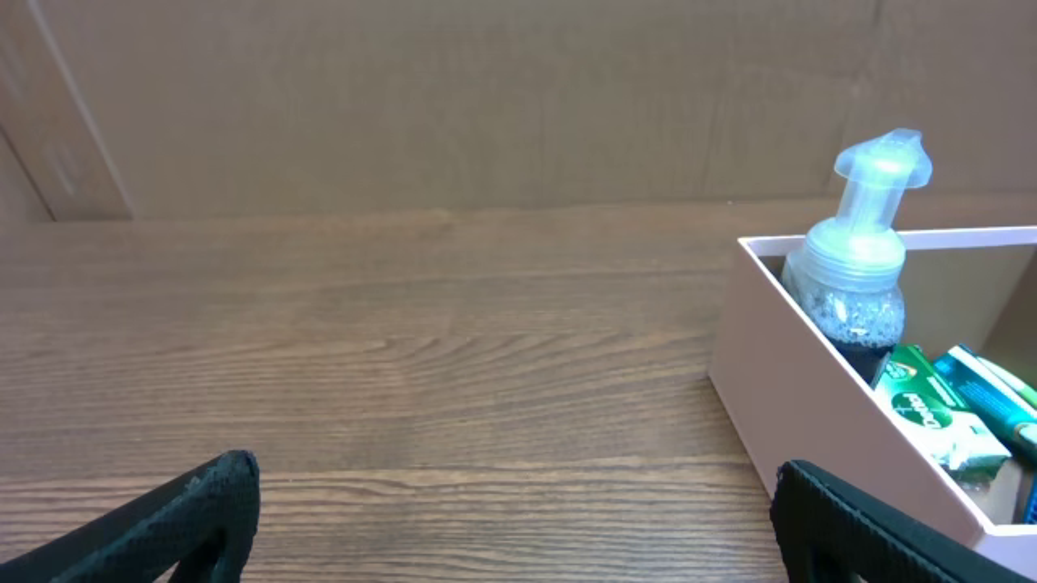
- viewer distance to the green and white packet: 27.5cm
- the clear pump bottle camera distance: 23.7cm
